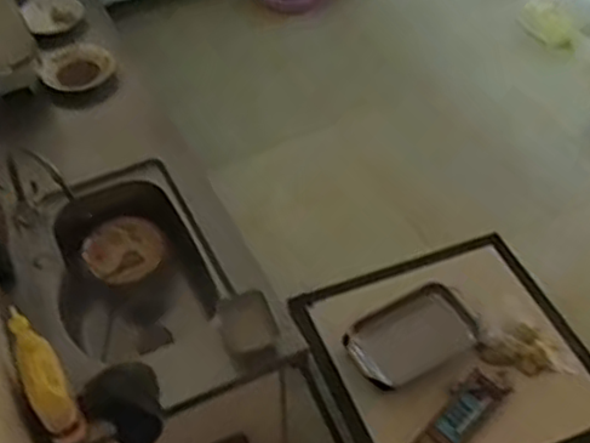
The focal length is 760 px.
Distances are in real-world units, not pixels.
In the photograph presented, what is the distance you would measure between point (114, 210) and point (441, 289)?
0.90 m

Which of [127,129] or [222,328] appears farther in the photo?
[127,129]

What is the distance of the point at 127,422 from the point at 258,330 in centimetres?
30.8

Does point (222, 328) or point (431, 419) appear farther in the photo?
point (431, 419)

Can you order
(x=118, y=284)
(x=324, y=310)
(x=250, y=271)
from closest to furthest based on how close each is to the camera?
(x=250, y=271)
(x=118, y=284)
(x=324, y=310)

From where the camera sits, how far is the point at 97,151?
6.806 ft

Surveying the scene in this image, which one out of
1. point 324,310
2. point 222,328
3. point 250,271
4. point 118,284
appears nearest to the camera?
point 222,328

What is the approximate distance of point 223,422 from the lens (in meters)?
1.69

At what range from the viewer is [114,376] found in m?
1.43

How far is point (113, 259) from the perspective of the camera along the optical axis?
1.93m

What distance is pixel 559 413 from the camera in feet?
6.26

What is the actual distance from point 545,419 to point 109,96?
1.42 metres

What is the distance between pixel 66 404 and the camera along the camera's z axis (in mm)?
1260

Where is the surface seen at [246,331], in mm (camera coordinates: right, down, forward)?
(-97, 219, 1493)

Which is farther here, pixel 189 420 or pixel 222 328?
pixel 189 420

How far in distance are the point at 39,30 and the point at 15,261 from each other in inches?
38.68

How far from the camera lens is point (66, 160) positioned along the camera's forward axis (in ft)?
6.82

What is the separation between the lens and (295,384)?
207.8 cm

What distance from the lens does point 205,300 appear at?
1.75m

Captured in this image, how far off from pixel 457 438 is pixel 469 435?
32 millimetres

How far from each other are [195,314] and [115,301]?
23.5 cm

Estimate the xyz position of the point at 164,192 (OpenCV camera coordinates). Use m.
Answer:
(-0.317, -0.070, 1.813)

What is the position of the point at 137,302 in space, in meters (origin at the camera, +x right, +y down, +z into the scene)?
(-0.394, 0.203, 1.869)
